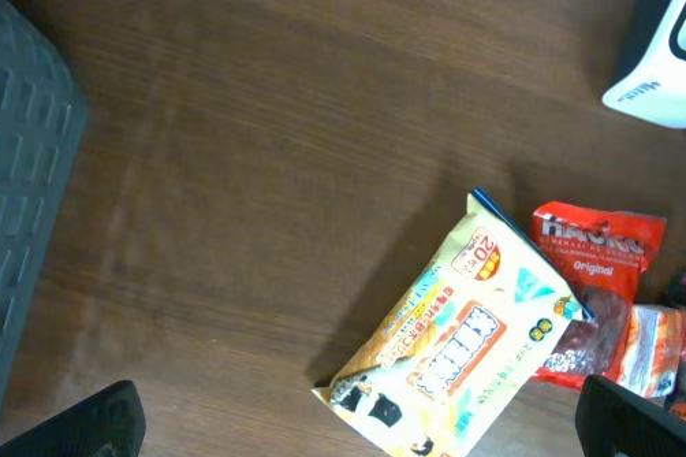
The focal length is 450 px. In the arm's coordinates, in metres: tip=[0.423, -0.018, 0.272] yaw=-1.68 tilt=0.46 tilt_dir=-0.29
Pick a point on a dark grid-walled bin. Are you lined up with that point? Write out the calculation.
Dark grid-walled bin: at (4, 103)
Going straight down, the gripper lands at: (332, 284)
Error right in the picture ≈ -0.181 m
Error up in the picture ≈ 0.108 m
Picture right, in the arm's axes = (cos(yaw), sin(yaw)) = (cos(-1.68), sin(-1.68)) = (-0.109, -0.994)
Picture up, in the arm's axes = (-sin(yaw), cos(yaw)) = (0.994, -0.109)
Move = error right × picture right + error up × picture up = -0.181 × (-0.109, -0.994) + 0.108 × (0.994, -0.109) = (0.127, 0.168) m
New position = tip + move = (0.423, -0.018) + (0.127, 0.168) = (0.550, 0.150) m
Length of the move = √(0.127² + 0.168²) = 0.211 m
Lined up (within 0.02 m)? 0.211 ≥ 0.02, so no
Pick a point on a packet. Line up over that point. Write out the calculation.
Packet: at (466, 335)
Going straight down, the gripper lands at: (332, 284)
Error right in the picture ≈ 0.104 m
Error up in the picture ≈ -0.036 m
Picture right, in the arm's axes = (cos(yaw), sin(yaw)) = (cos(-1.68), sin(-1.68)) = (-0.109, -0.994)
Picture up, in the arm's axes = (-sin(yaw), cos(yaw)) = (0.994, -0.109)
Move = error right × picture right + error up × picture up = 0.104 × (-0.109, -0.994) + (-0.036) × (0.994, -0.109) = (-0.047, -0.099) m
New position = tip + move = (0.423, -0.018) + (-0.047, -0.099) = (0.376, -0.117) m
Length of the move = √((-0.047)² + (-0.099)²) = 0.110 m
Lined up before the move (within 0.02 m)? 0.110 ≥ 0.02, so no
